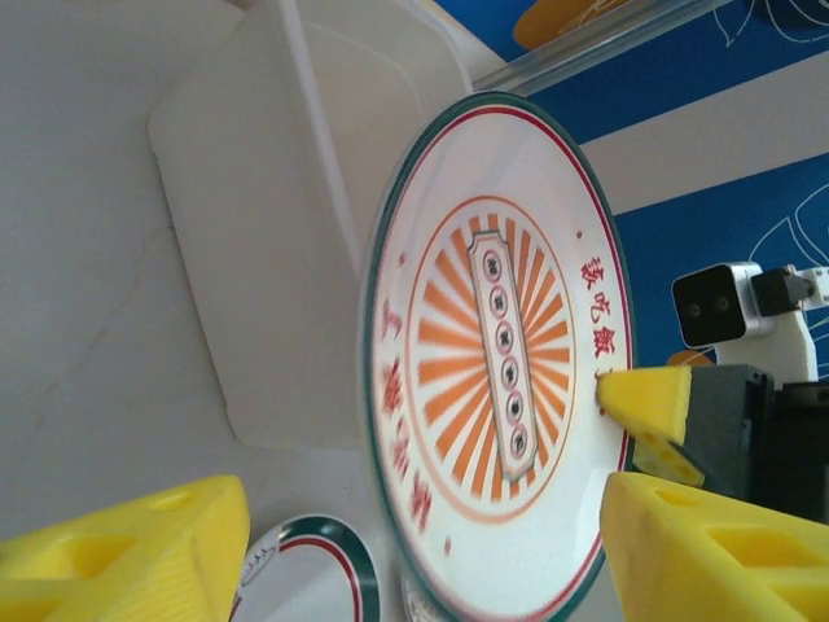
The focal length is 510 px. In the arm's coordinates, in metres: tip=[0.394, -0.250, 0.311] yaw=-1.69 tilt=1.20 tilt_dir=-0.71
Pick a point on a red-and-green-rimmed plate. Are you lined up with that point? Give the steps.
Red-and-green-rimmed plate: at (496, 307)
Going straight down, the gripper lands: left of the picture
Error right in the picture ≈ 0.068 m
Error up in the picture ≈ 0.070 m
Picture right, in the arm's axes = (cos(yaw), sin(yaw)) = (cos(-1.69), sin(-1.69)) = (-0.119, -0.993)
Picture up, in the arm's axes = (-sin(yaw), cos(yaw)) = (0.993, -0.119)
Move = error right × picture right + error up × picture up = 0.068 × (-0.119, -0.993) + 0.070 × (0.993, -0.119) = (0.061, -0.076) m
Target = tip + move = (0.394, -0.250) + (0.061, -0.076) = (0.455, -0.326) m
Length of the move = √(0.061² + (-0.076)²) = 0.097 m
Lined up (within 0.02 m)? 0.097 ≥ 0.02, so no
